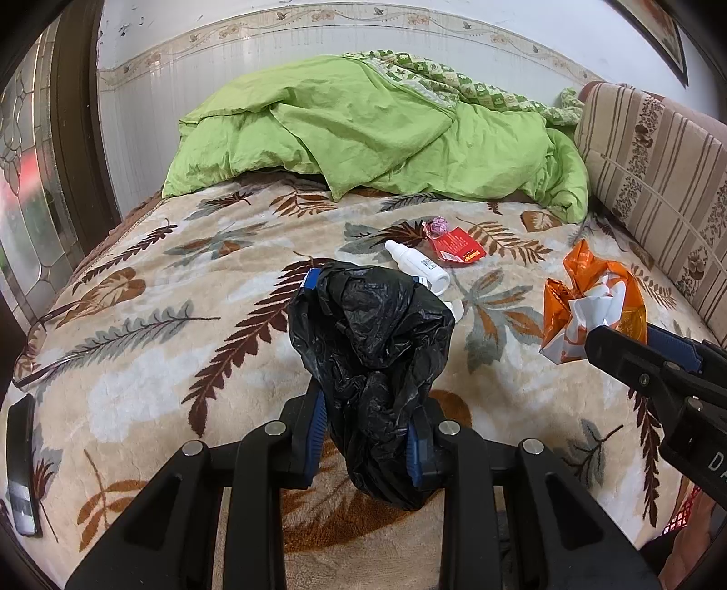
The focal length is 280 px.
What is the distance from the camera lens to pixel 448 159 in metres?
0.536

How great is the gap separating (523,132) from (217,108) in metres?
0.736

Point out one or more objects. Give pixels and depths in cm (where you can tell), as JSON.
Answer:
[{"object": "red packet", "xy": [457, 245], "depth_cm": 35.2}, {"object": "crumpled black trash bag", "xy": [373, 345], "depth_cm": 9.8}, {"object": "dark phone", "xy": [21, 463]}, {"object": "pink wad", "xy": [439, 225], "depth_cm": 39.3}, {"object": "white bottle", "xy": [418, 266], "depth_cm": 28.8}]

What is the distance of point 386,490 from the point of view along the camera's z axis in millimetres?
90

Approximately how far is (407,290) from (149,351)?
0.243 metres

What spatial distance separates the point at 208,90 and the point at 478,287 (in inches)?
37.98

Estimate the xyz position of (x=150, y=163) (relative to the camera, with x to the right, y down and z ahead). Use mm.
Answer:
(-774, -507, 703)

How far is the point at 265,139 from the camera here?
0.451m

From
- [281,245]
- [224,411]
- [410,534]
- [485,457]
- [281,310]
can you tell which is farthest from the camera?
[281,245]

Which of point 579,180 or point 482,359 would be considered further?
point 579,180

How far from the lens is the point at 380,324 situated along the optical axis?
10.1cm

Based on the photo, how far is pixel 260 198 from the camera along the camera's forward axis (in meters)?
0.486

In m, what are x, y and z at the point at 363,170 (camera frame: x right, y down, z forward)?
(0.002, -0.249, 0.488)

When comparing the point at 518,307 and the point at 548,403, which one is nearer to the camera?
the point at 548,403

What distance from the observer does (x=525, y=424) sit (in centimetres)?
16.6

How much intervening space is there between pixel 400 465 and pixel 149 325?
0.904ft

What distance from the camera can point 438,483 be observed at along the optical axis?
6.4 centimetres

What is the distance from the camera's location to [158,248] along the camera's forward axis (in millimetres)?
360
